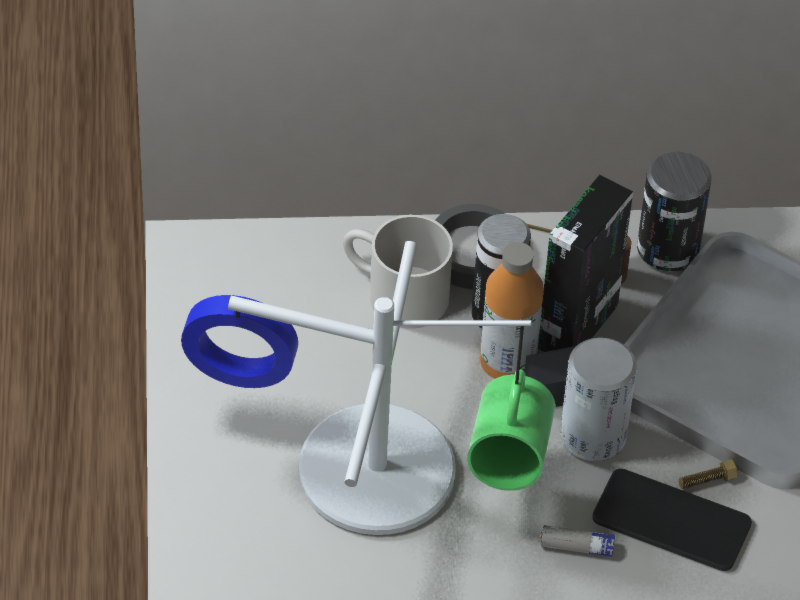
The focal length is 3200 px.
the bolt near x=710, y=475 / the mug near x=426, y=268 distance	0.4 metres
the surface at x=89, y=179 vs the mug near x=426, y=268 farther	the surface at x=89, y=179
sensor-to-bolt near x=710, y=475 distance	3.2 metres
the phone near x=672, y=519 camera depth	3.1 metres
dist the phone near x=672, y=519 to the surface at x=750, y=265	0.3 metres
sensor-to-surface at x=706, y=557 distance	3.1 metres
